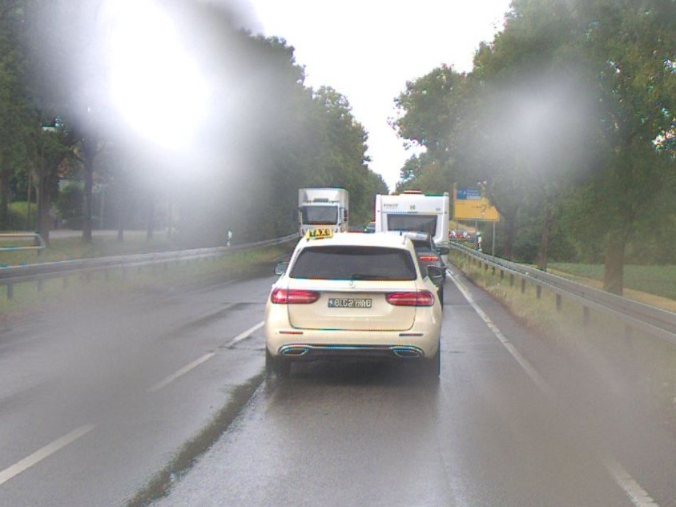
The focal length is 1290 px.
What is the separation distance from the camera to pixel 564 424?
10.1m

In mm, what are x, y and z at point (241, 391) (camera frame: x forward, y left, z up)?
(12635, 923, -1262)

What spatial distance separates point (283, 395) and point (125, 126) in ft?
157

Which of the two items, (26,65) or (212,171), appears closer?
(26,65)

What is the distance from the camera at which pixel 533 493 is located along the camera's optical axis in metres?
7.53

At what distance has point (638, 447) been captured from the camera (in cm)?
915

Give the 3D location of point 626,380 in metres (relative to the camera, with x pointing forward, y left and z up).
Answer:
(12.37, -2.79, -1.18)

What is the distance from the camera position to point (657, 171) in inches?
1287

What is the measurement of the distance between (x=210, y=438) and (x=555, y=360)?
691cm

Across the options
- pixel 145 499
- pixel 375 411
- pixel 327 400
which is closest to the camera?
pixel 145 499

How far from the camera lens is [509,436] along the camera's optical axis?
380 inches

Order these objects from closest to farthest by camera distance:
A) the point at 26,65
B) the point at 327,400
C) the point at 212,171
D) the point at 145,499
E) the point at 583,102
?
the point at 145,499
the point at 327,400
the point at 583,102
the point at 26,65
the point at 212,171

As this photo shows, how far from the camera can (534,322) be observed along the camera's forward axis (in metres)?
21.1

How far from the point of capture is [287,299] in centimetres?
1278

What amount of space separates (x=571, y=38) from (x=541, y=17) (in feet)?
3.13

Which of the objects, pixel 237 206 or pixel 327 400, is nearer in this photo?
pixel 327 400

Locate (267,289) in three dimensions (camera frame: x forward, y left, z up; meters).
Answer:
(12.66, 0.67, -0.33)

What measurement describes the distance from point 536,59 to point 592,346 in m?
18.6

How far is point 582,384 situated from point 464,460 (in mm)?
4477

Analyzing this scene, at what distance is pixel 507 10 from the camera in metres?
35.9

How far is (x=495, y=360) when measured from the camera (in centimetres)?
1549

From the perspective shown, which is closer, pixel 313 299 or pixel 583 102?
pixel 313 299

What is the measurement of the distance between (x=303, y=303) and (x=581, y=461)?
4613 millimetres
